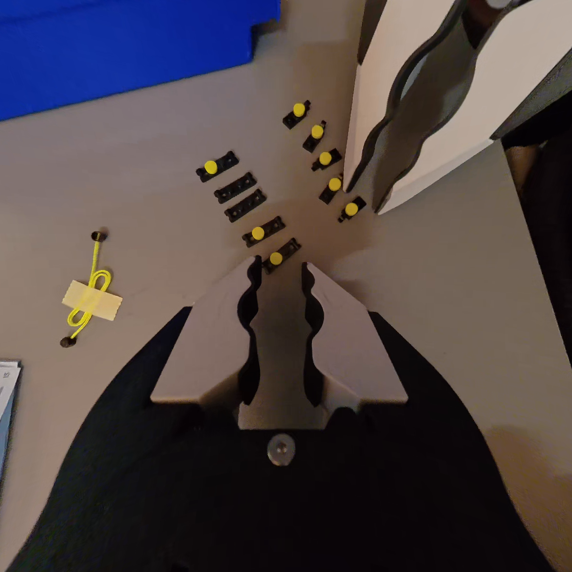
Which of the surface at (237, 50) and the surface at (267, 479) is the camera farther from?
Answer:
The surface at (237, 50).
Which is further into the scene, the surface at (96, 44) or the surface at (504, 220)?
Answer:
The surface at (504, 220).
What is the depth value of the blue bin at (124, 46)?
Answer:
14.0cm.
